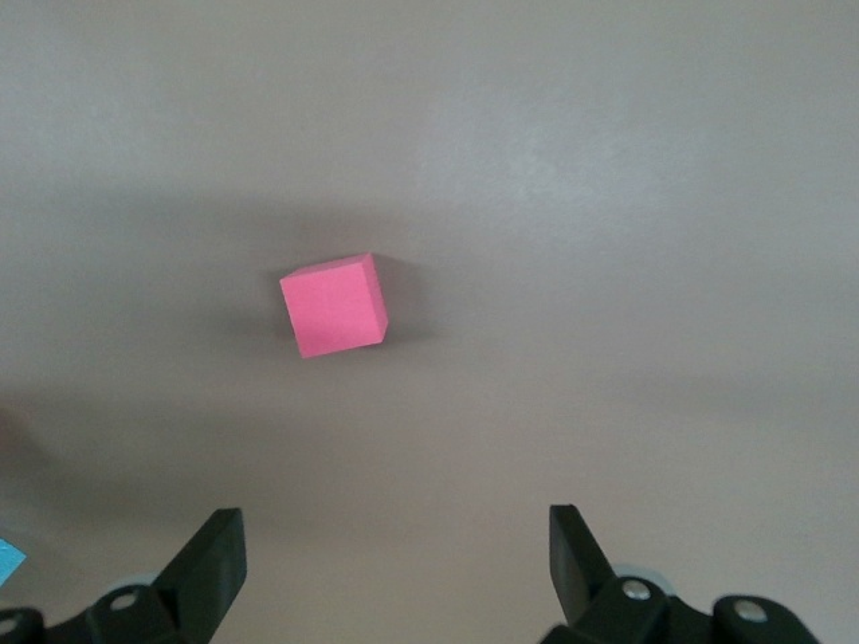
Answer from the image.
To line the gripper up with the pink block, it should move 2 inches left and 2 inches up.
